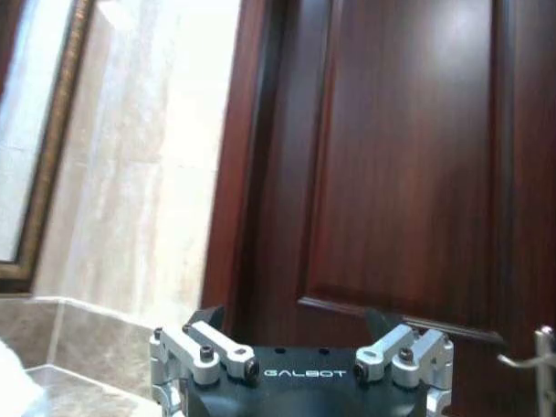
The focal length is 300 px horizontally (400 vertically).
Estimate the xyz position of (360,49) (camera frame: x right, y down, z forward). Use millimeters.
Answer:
(211, -304, 767)

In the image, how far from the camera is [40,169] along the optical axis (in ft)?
2.152

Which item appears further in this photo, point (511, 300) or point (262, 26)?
point (262, 26)

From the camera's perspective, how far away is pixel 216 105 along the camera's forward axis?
2.425ft

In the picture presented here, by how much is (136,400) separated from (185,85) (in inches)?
22.10

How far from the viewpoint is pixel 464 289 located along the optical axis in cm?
61.7

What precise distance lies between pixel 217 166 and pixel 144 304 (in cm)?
29.1

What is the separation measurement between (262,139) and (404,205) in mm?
351

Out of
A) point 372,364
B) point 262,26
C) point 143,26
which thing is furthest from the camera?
point 143,26

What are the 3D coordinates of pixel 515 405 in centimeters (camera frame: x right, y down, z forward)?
(45.0, 28.0, 55.5)

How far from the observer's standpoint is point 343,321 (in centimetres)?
66.5

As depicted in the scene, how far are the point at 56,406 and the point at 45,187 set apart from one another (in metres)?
0.345

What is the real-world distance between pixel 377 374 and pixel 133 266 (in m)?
0.705

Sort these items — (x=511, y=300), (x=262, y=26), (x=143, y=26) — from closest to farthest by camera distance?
(x=511, y=300) < (x=262, y=26) < (x=143, y=26)

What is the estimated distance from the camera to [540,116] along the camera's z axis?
0.636m

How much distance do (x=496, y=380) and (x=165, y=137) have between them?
827 mm

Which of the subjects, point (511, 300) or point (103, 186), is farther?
point (103, 186)

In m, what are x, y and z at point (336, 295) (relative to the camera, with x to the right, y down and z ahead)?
(0.134, 0.150, 0.680)

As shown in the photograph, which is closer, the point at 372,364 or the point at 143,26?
the point at 372,364

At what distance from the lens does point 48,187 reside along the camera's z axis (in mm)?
668

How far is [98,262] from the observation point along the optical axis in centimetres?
73.4

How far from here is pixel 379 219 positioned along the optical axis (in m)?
0.684

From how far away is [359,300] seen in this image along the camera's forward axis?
66.6 cm
